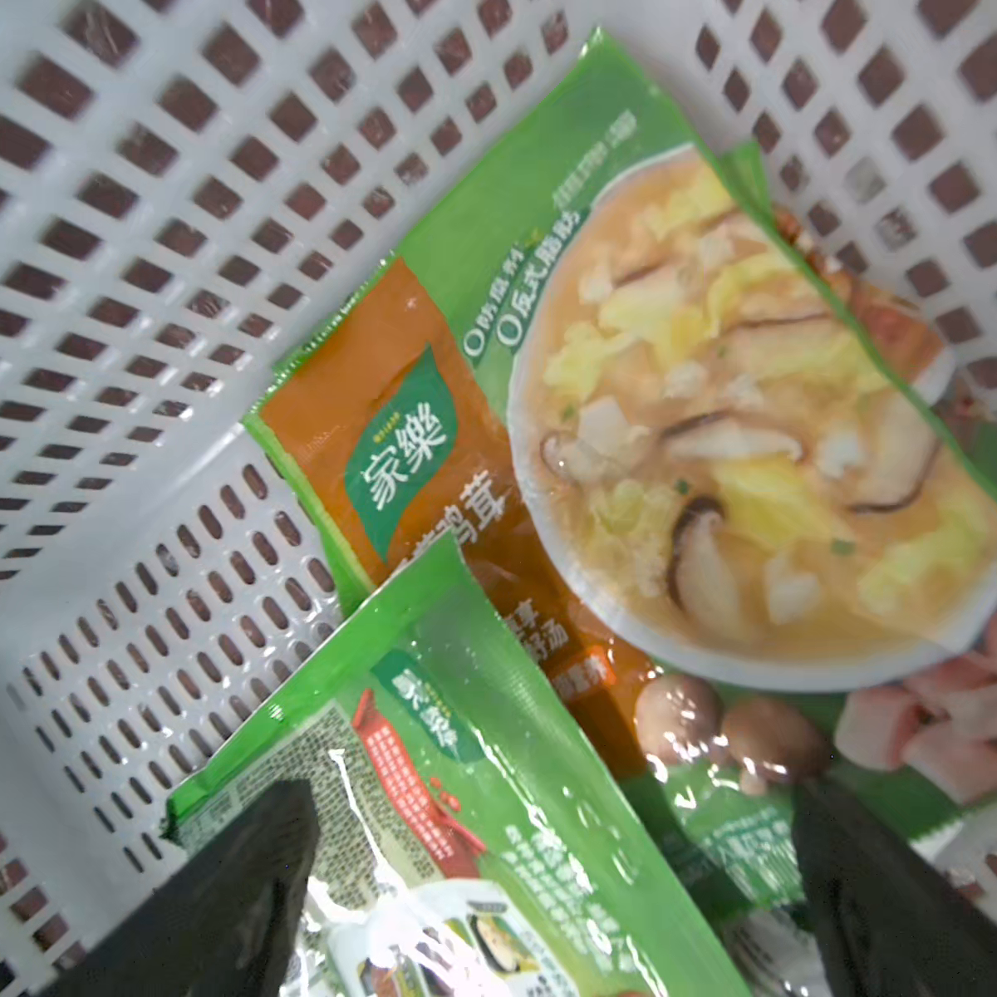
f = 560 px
Input: For a straight-on approach to the green packet at [600, 389], what lateral and vertical repositioning does the gripper need first?
Options: right by 0.4 inches, down by 2.1 inches | right by 0.4 inches, up by 2.1 inches
Output: right by 0.4 inches, up by 2.1 inches
Input: How far is the green packet at [600, 389] in front of your fingers, counting only the direction they point?
Options: 7.6 inches | 1.9 inches | 3.8 inches | 0.9 inches
Output: 1.9 inches
